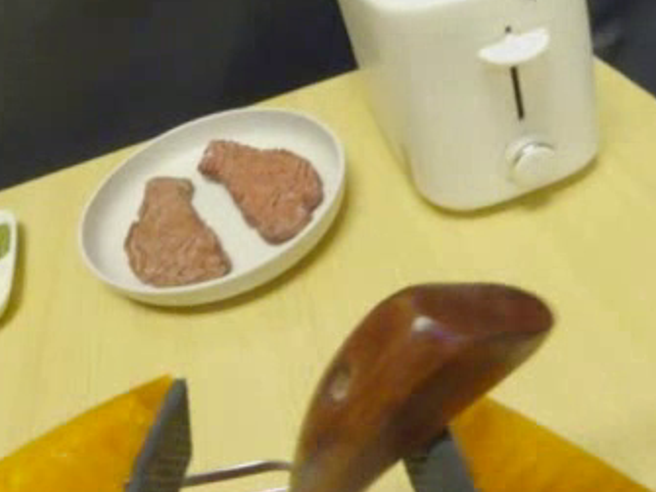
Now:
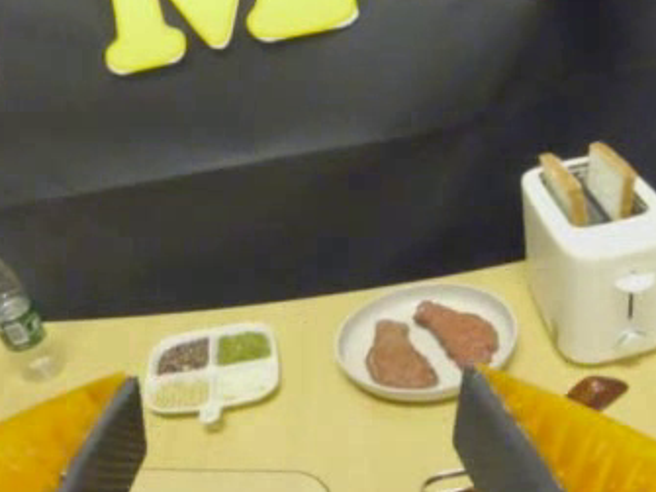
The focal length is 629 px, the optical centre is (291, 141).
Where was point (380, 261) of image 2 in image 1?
[172, 105]
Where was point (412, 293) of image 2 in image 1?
[197, 133]
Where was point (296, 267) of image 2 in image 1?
[64, 133]
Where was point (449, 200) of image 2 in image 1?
[249, 7]
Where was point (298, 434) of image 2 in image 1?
[37, 372]
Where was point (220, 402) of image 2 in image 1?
out of view
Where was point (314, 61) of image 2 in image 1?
out of view
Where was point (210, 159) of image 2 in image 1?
out of view
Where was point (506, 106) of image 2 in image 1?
out of view
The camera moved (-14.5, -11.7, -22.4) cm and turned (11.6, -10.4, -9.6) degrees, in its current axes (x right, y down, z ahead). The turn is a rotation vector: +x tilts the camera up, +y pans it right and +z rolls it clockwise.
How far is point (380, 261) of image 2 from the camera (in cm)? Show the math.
In image 1: (172, 105)
Lens distortion: too large to triangulate
Depth by eye ≈ 93.1 cm
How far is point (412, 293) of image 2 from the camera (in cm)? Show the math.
In image 1: (197, 133)
Lens distortion: too large to triangulate
Depth by eye ≈ 75.7 cm
